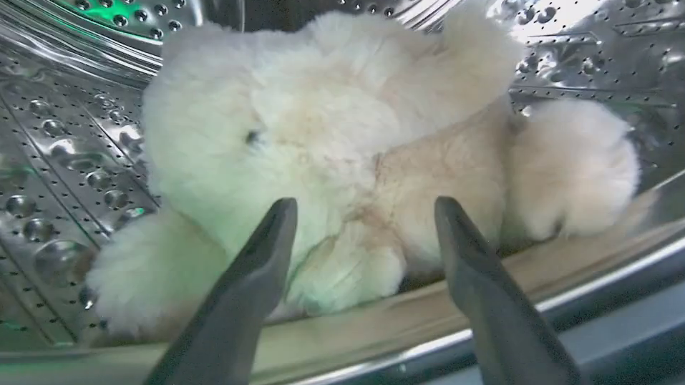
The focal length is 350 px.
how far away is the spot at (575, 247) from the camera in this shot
It's 12.8 cm away.
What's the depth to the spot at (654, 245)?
The spot at (654, 245) sits about 10.8 cm away.
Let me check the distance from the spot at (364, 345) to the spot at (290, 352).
Looks like 2.5 cm.
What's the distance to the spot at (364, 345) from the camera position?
Estimated at 12.0 cm.
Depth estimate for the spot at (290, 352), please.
About 11.9 cm from the camera.
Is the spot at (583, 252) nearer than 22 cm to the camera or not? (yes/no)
yes
